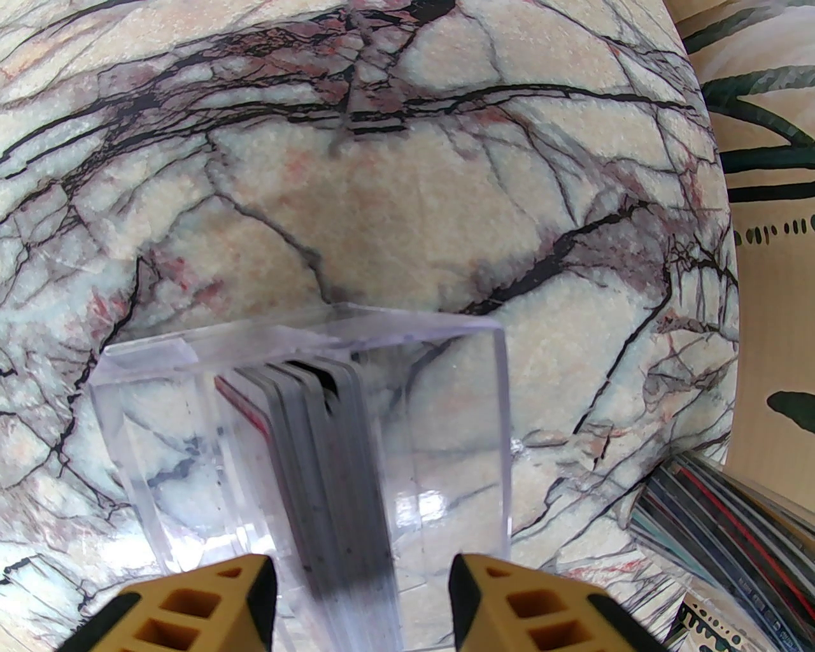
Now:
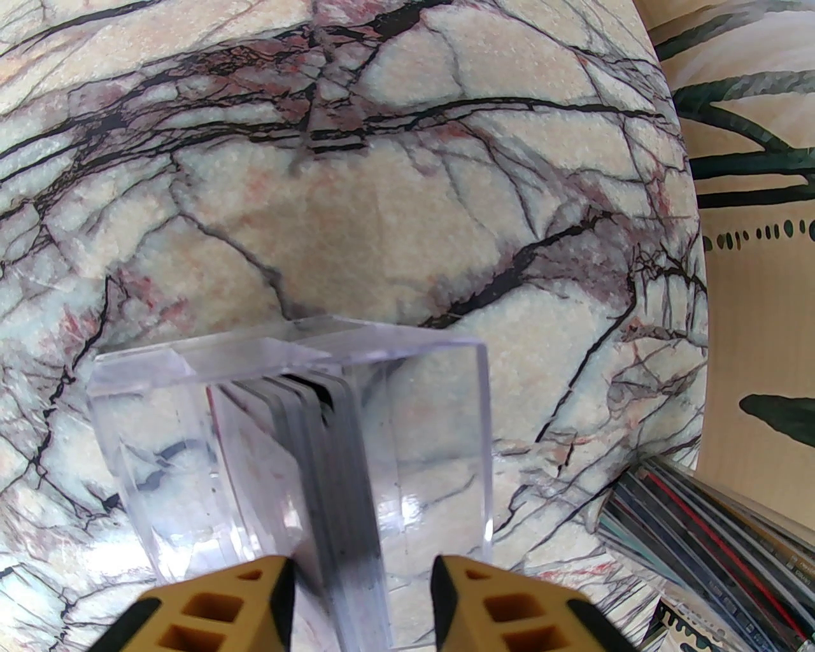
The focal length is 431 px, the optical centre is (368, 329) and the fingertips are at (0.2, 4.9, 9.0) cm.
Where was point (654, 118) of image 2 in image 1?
[685, 110]
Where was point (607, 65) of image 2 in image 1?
[638, 56]
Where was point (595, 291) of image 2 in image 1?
[632, 280]
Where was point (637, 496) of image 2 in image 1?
[669, 491]
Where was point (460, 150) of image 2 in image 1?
[499, 135]
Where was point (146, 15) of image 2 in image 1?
out of view
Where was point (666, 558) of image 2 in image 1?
[697, 553]
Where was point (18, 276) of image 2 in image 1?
[44, 257]
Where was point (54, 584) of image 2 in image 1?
[72, 576]
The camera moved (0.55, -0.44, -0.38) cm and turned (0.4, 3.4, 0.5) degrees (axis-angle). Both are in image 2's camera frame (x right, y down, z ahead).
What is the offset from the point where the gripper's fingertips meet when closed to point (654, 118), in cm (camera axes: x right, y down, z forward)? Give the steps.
In image 1: (685, 110)
Lens distortion: too large to triangulate
Depth ≈ 17.7 cm
Right of the camera ≈ 16.5 cm
Down from the camera ≈ -12.1 cm
From the fingertips = (right, down, depth) - fingertips = (16.5, -12.1, 17.7) - (0.2, 4.9, 9.0) = (16.3, -17.0, 8.7) cm
Between the fingers? no
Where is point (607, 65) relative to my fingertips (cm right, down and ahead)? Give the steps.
In image 1: (638, 56)
Lens distortion: small
Corrected for the turn = (638, 56) rotated by (-0.4, -3.4, -0.5) degrees = (600, 67)
Shift in x = 600 - 607 = -7 px, too small to triangulate
Depth ≈ 16.6 cm
Right of the camera ≈ 12.9 cm
Down from the camera ≈ -14.2 cm
From the fingertips = (right, down, depth) - fingertips = (12.9, -14.2, 16.6) - (0.2, 4.9, 9.0) = (12.7, -19.1, 7.6) cm
Between the fingers? no
